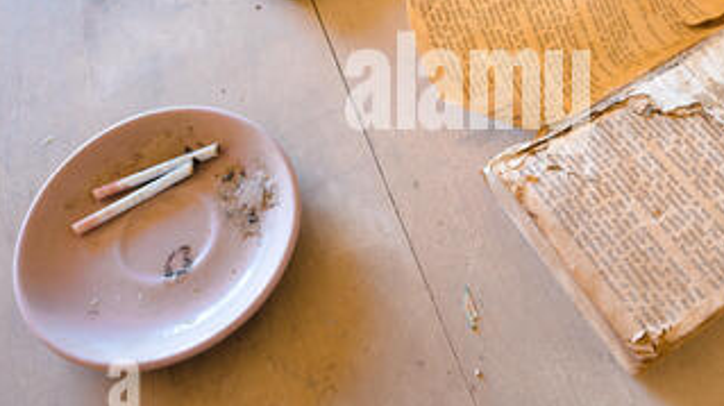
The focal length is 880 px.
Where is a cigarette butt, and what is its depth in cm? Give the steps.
Location: (155, 173)
Edge pixels: (94, 196), (219, 146)
Apparent size = sqrt((219 - 94)**2 + (196 - 146)**2) = 135 px
Real size ~ 6.3 cm
Distance from the camera = focal length * real size / apparent size = 880 * 6.3 / 135 = 41.1 cm
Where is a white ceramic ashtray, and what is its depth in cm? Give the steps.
Location: (157, 241)
Edge pixels: (30, 327), (284, 155)
Apparent size = sqrt((284 - 30)**2 + (327 - 155)**2) = 307 px
Real size ~ 14.0 cm
Distance from the camera = focal length * real size / apparent size = 880 * 14.0 / 307 = 40.1 cm
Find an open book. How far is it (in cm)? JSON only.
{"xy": [668, 125], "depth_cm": 40.7}
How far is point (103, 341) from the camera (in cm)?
37.4
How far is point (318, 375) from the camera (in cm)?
38.6
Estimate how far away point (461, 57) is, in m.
0.450
